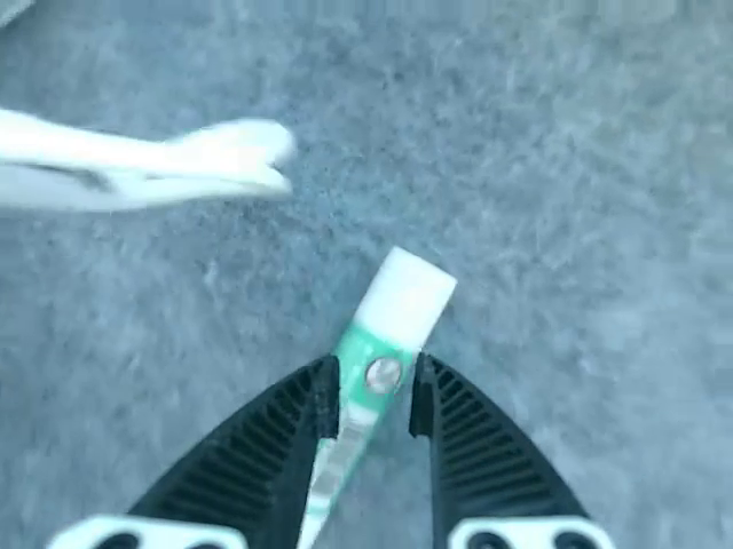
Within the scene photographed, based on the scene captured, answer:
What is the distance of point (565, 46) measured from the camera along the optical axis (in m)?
0.148

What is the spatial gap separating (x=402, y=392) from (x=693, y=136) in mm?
107

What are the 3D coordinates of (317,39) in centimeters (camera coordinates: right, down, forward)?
(-2.0, -7.4, 16.3)

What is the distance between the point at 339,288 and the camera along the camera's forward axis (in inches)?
6.14

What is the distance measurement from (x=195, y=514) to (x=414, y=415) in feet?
0.185

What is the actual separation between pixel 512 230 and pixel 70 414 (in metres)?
0.153

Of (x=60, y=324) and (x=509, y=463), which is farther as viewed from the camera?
(x=60, y=324)

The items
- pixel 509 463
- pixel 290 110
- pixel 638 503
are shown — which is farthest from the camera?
pixel 290 110

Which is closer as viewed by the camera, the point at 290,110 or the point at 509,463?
the point at 509,463

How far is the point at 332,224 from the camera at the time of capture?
158mm

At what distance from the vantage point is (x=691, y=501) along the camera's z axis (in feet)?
0.437

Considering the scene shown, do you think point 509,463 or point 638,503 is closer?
point 509,463

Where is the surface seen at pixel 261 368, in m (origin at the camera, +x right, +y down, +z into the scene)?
(-0.037, 0.029, 0.159)

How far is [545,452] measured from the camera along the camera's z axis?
0.466ft

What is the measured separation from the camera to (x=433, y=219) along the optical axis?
152 mm

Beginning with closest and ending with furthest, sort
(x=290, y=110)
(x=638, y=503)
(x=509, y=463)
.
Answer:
(x=509, y=463) → (x=638, y=503) → (x=290, y=110)

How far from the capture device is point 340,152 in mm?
159

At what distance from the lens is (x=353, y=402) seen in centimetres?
13.1

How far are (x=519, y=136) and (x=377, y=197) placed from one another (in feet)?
0.146

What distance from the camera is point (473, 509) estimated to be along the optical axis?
0.081 meters

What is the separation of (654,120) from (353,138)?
0.085m

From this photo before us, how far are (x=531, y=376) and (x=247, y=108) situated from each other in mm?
120

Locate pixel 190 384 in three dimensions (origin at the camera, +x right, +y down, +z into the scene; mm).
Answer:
(-60, 35, 163)
